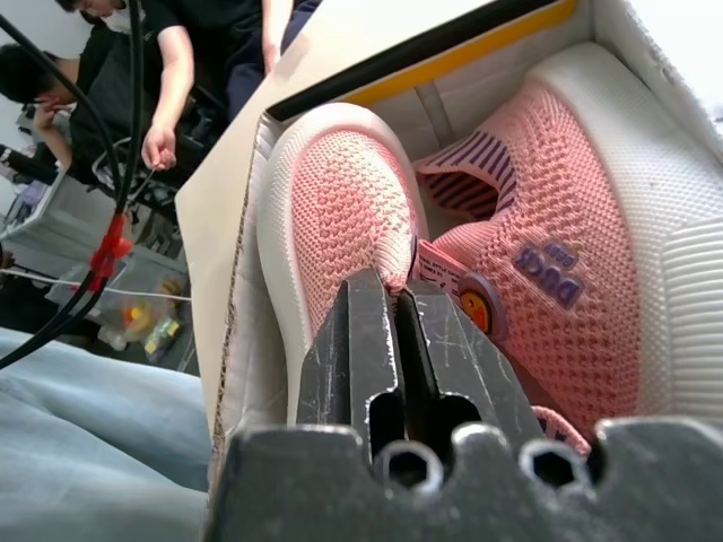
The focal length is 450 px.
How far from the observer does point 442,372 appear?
6.5cm

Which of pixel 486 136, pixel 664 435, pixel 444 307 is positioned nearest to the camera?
pixel 664 435

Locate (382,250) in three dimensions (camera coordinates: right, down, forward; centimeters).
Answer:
(0.6, -0.5, 10.6)

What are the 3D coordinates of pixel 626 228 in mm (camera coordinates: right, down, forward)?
(61, -9, 99)

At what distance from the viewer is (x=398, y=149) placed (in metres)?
0.148

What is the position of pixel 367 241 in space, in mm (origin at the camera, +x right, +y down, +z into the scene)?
(3, -7, 110)

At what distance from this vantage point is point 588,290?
0.099 metres

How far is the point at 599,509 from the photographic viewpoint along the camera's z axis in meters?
0.043

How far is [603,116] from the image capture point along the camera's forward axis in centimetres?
12.3

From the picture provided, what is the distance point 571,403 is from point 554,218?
46 millimetres

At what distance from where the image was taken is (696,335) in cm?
9.3

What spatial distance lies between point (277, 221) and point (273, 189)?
0.035 feet

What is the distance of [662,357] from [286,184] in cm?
10.0

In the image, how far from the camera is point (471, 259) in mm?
116

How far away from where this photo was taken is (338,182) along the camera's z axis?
0.123 meters

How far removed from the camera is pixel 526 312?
0.353 feet

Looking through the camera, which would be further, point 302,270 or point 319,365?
point 302,270

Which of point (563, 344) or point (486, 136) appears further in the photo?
point (486, 136)

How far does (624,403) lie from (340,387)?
70 millimetres

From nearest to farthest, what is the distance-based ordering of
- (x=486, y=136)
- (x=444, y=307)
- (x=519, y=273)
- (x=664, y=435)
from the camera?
1. (x=664, y=435)
2. (x=444, y=307)
3. (x=519, y=273)
4. (x=486, y=136)

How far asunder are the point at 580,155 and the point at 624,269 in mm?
37

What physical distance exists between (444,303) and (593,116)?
0.084 m

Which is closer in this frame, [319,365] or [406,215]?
[319,365]
